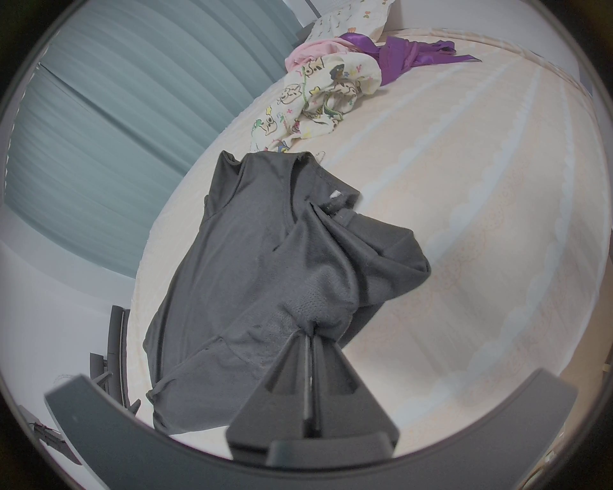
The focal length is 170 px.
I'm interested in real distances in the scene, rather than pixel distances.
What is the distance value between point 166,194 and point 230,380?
72.39 inches

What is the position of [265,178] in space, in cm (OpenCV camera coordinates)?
(-6.4, -10.5, 24.4)

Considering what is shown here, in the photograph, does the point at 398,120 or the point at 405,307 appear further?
the point at 398,120

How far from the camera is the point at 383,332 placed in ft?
0.312

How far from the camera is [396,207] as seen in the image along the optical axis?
0.127m

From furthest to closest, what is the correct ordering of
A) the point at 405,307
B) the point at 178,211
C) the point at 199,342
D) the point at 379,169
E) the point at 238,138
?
the point at 178,211 > the point at 238,138 > the point at 199,342 > the point at 379,169 > the point at 405,307

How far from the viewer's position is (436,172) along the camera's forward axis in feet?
0.379

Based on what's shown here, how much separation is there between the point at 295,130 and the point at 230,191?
162mm

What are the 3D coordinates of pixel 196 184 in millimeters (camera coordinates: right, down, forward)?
(-443, -243, 568)

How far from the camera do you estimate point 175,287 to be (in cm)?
29.1

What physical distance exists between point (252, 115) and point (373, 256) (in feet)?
2.630

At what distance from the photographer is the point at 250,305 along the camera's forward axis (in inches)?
6.22

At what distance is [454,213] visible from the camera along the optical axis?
97 mm

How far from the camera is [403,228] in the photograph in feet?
0.364

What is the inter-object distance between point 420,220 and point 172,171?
1.808 m

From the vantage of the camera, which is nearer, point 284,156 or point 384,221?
point 384,221

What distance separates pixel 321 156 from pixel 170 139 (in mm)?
1603

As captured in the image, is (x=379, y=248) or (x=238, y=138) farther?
(x=238, y=138)

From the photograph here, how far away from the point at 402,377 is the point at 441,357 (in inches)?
1.06

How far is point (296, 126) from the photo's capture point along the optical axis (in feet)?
0.771

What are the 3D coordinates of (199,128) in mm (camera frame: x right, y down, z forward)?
(-892, -976, 1050)

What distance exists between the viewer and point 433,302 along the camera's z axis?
86mm

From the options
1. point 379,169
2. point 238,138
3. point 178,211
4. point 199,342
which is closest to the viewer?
point 379,169
